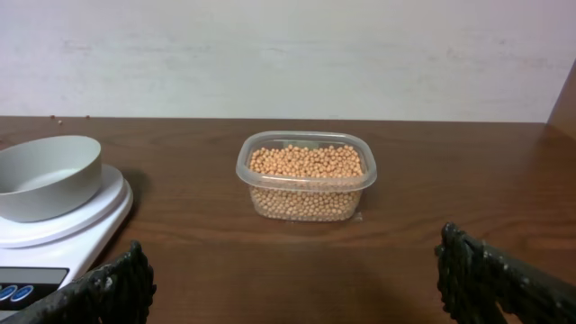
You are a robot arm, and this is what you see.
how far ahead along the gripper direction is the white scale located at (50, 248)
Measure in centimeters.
15.0 centimeters
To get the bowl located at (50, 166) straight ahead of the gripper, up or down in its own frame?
down
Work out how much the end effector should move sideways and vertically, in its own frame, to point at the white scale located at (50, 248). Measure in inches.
9.1 inches left; 5.0 inches down
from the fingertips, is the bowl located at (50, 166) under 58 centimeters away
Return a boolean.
true
